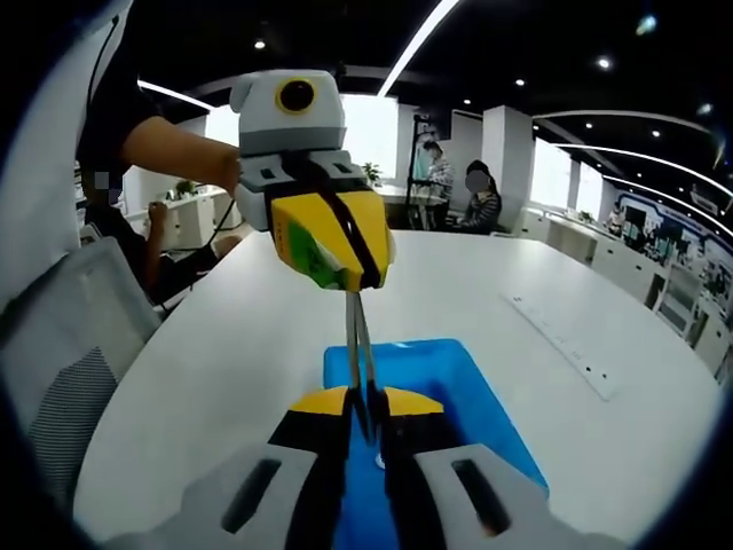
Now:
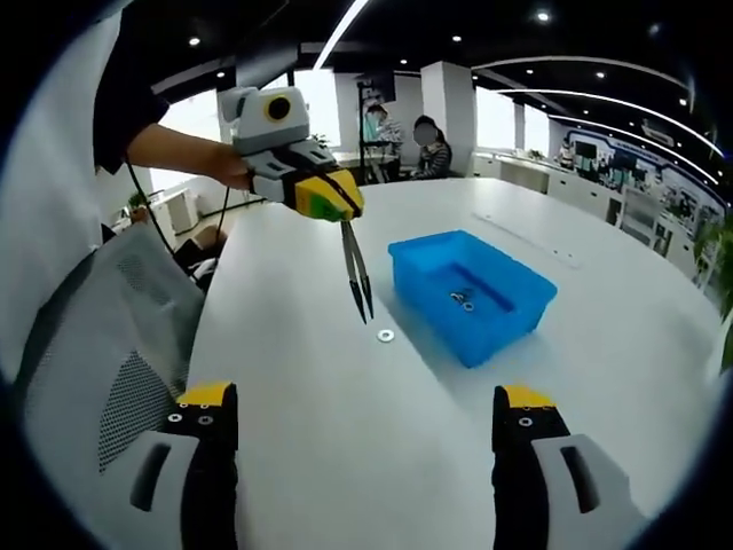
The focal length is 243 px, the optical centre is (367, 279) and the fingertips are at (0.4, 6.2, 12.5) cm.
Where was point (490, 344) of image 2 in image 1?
out of view
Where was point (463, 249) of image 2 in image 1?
[451, 366]
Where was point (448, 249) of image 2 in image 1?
[432, 362]
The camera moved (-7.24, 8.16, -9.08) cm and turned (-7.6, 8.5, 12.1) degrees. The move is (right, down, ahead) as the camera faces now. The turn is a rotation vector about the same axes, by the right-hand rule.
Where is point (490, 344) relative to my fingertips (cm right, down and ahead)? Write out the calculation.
Same point in image 1: out of view, so can't triangulate
Estimated depth ≈ 17.4 cm
Right of the camera ≈ 10.0 cm
Down from the camera ≈ 5.2 cm
Offset = (right, down, depth) - fingertips = (10.0, 5.2, 17.4) - (0.4, 6.2, 12.5) = (9.6, -1.0, 4.9) cm
Between the fingers? no
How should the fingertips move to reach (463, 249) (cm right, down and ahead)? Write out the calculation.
Same point in image 1: (451, 366)
Lens distortion: too large to triangulate
Estimated depth ≈ 31.6 cm
Right of the camera ≈ 13.3 cm
Down from the camera ≈ -4.2 cm
Offset = (right, down, depth) - fingertips = (13.3, -4.2, 31.6) - (0.4, 6.2, 12.5) = (12.9, -10.4, 19.1) cm
Between the fingers? no
